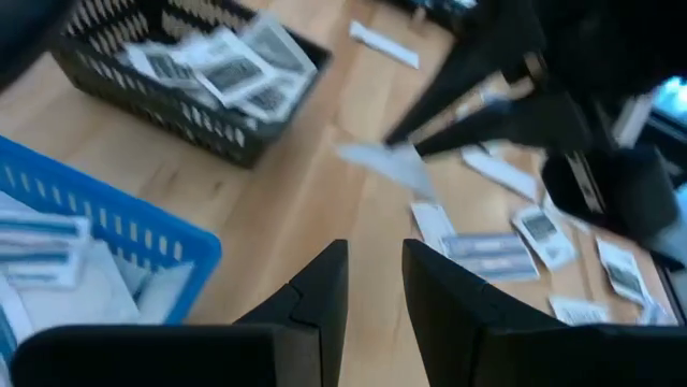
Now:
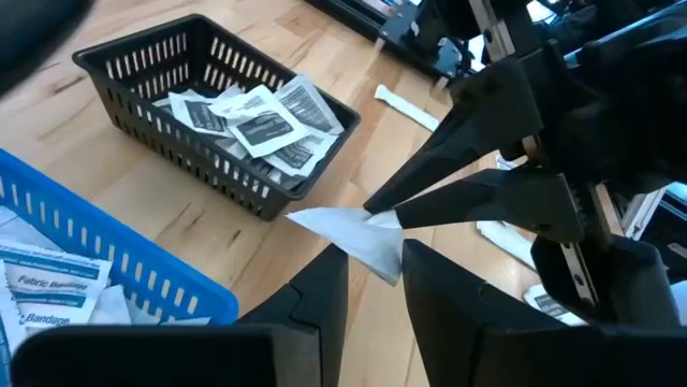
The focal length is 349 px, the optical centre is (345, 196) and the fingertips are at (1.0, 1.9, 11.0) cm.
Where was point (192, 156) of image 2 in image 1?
[162, 111]
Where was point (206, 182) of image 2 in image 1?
[180, 136]
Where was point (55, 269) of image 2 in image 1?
[33, 230]
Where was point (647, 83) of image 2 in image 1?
out of view
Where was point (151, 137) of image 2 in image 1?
[117, 94]
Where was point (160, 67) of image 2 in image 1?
[113, 19]
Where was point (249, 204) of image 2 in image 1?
[227, 155]
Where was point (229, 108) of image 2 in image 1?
[192, 55]
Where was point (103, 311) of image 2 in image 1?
[90, 267]
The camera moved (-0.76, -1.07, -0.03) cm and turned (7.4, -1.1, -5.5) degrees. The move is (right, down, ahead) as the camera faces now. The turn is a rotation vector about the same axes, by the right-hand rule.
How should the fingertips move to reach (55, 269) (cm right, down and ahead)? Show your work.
In image 1: (33, 230)
Lens distortion: small
Without the rotation = (33, 230) rotated by (-7.4, 1.1, 5.5) degrees = (36, 245)
Shift in y = 245 - 269 = -24 px
Pixels from centre = 245 - 196 = 49 px
Depth = (focal length · move down - pixels from centre · move ahead) / shift = (349 · (-1.07) - 49 · (-0.03)) / (-24) = (-373.43 - (-1.47)) / (-24) = -371.96 / (-24) = 15.5 cm
Right of the camera ≈ -13.1 cm
Down from the camera ≈ 3.3 cm
From the fingertips = (right, down, depth) - fingertips = (-13.1, 3.3, 15.5) - (1.0, 1.9, 11.0) = (-14.1, 1.4, 4.5) cm
Between the fingers? no
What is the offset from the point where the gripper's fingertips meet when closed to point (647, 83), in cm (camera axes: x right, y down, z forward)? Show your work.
In image 1: out of view, so can't triangulate
Depth ≈ 10.7 cm
Right of the camera = (x - centre x) · depth / focal length = (647 - 345) · 10.7 / 349 = 9.3 cm
Down from the camera = (y - centre y) · depth / focal length = (83 - 196) · 10.7 / 349 = -3.5 cm
From the fingertips = (right, down, depth) - fingertips = (9.3, -3.5, 10.7) - (1.0, 1.9, 11.0) = (8.3, -5.4, -0.3) cm
Between the fingers? no
